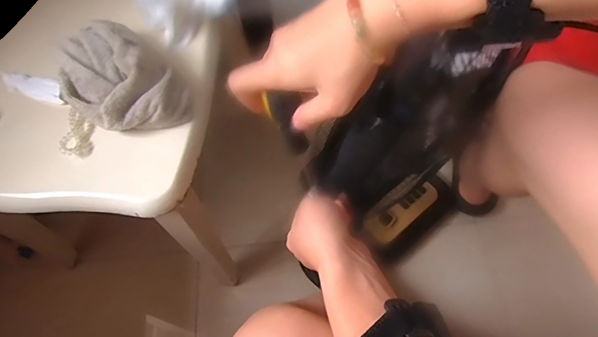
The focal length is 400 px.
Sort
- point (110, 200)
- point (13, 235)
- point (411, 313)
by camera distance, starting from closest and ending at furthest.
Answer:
point (411, 313) < point (110, 200) < point (13, 235)

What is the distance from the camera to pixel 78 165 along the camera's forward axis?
479 mm

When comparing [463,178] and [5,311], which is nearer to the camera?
[463,178]

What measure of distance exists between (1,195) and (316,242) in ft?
1.226

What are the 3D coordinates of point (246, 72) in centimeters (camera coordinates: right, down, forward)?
(-4.1, -7.5, 31.3)

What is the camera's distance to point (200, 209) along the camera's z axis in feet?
1.970

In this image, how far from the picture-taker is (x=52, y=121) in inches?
20.32

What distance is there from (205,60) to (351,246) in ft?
1.172

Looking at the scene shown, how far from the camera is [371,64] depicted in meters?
0.270

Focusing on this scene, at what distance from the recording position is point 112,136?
1.621 ft

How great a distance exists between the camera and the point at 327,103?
288 millimetres

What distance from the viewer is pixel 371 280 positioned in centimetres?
33.1

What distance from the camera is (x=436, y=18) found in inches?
9.04

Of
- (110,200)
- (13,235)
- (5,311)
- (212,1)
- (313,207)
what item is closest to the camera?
(313,207)

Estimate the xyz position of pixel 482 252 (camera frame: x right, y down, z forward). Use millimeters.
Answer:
(377, 172, 824)

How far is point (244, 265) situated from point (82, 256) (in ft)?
1.154

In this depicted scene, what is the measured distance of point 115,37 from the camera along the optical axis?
0.494m

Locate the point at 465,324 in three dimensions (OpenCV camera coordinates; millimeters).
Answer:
(324, 304, 782)

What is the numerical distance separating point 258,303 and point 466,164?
532 mm

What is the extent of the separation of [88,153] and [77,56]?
11.6cm

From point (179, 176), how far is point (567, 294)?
0.721 meters

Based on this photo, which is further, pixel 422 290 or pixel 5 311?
pixel 5 311

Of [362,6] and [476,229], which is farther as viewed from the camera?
[476,229]
